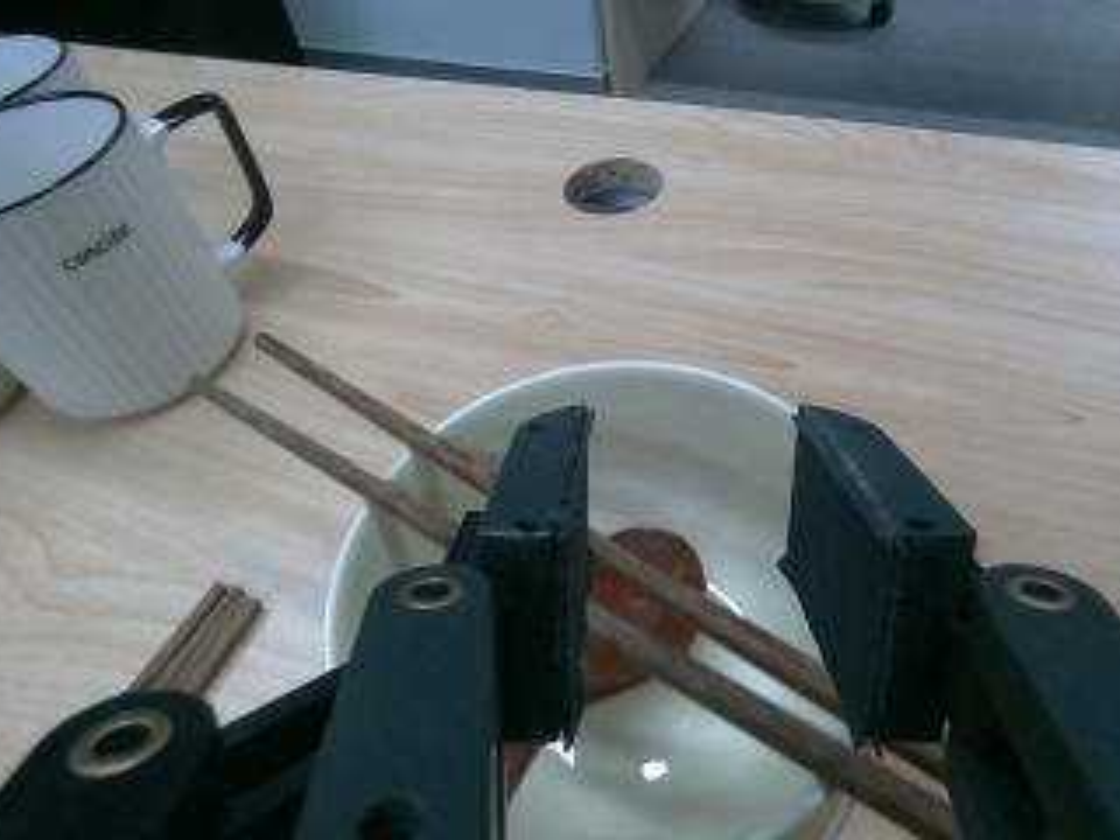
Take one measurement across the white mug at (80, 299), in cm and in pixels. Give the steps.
Real size ≈ 12.1 cm
Opposite edges: (80, 92), (80, 414)
Apparent size = 414 - 92 = 322 px
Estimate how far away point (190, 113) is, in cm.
29.7
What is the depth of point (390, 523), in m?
0.180
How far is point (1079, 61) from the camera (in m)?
1.548
